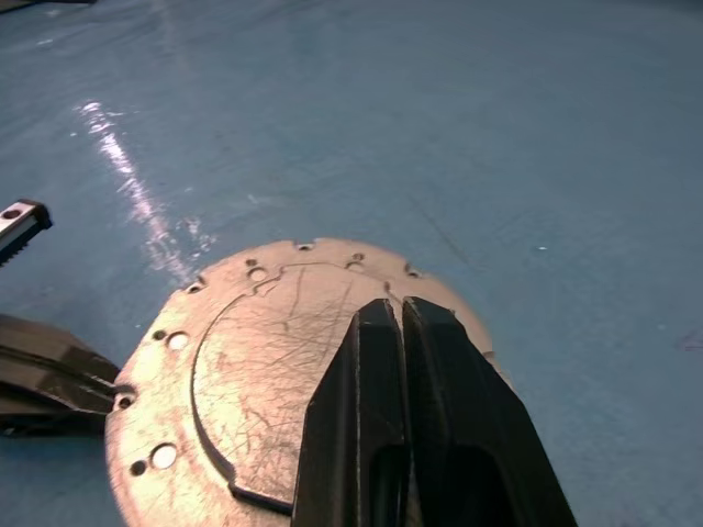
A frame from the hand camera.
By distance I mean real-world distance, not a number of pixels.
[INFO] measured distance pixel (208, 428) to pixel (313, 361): 3 centimetres
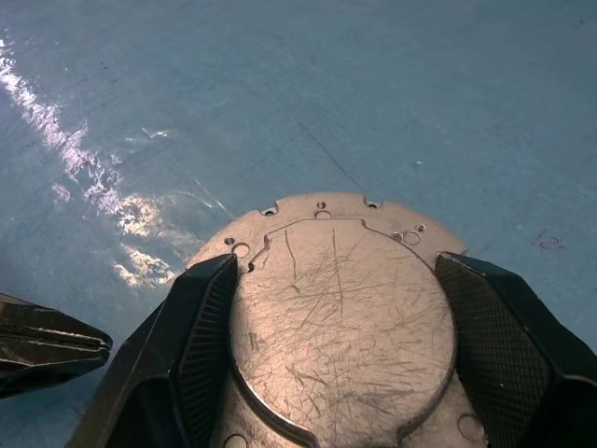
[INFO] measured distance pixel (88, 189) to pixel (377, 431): 18 centimetres
